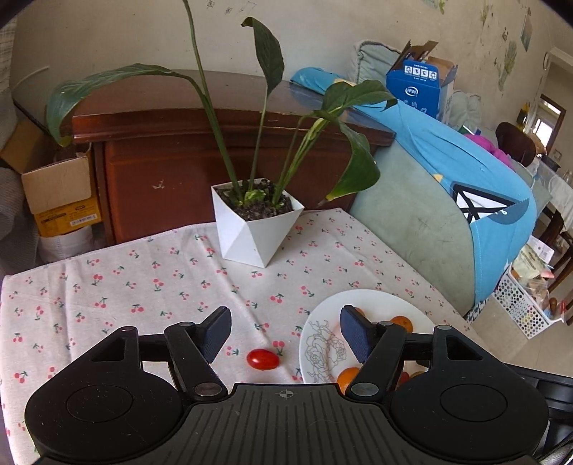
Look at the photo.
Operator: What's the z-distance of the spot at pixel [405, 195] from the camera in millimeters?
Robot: around 452 mm
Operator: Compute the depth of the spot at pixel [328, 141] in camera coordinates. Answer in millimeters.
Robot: around 379 mm
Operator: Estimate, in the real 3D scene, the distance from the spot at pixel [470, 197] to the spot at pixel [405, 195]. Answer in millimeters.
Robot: around 128 mm
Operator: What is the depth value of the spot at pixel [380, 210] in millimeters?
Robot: around 505 mm
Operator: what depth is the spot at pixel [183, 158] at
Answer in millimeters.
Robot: around 278 mm
